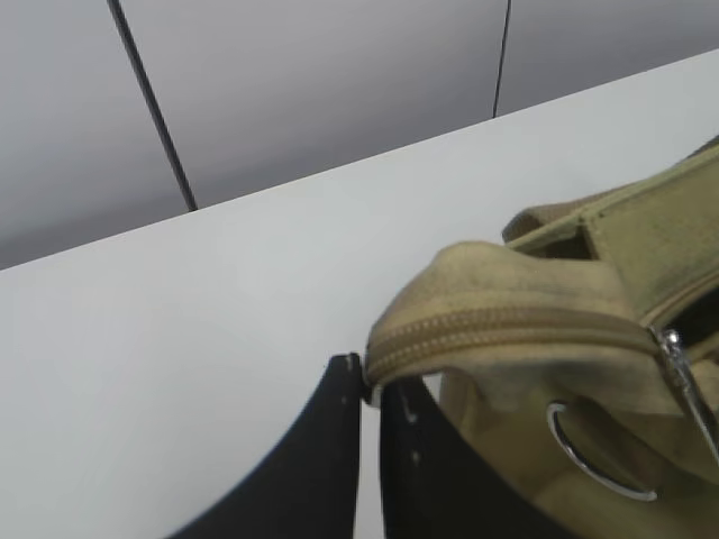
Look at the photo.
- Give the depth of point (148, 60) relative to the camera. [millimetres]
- I'd estimate 448 mm.
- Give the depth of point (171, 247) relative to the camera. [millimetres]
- I'd estimate 433 mm.
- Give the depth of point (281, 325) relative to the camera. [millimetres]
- I'd estimate 375 mm.
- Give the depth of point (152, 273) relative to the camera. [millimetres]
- I'd estimate 417 mm.
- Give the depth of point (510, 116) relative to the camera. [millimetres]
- I'd estimate 518 mm.
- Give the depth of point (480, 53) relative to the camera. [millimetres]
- I'd estimate 575 mm.
